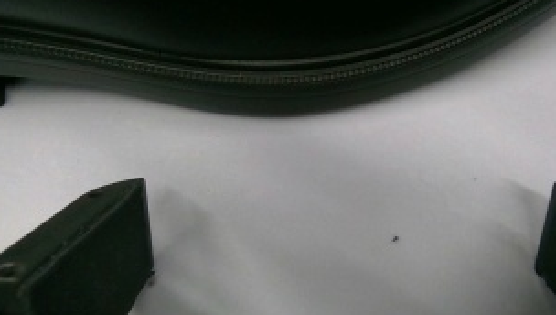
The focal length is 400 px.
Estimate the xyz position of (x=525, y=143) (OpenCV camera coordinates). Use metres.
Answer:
(0.083, -0.005, 0.128)

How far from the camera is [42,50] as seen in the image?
111 mm

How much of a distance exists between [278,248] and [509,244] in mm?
70

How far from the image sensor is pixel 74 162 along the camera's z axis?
12.0cm

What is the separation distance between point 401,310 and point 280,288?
3.5 cm

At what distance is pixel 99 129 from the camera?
0.136m

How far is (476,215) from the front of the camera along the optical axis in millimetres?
120

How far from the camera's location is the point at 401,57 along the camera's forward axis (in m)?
0.119

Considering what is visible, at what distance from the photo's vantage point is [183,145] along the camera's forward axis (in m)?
0.135

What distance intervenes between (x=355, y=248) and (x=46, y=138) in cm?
10.9

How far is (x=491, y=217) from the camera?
120mm

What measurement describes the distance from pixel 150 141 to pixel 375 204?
0.073 metres

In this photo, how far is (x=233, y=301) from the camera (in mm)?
115

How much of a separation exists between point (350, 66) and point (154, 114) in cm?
6.9

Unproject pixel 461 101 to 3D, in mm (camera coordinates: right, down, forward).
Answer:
(65, -20, 136)

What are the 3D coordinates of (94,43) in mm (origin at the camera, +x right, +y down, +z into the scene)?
(-51, -32, 114)

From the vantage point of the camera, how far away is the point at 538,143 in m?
0.128

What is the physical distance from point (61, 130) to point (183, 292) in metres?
0.076
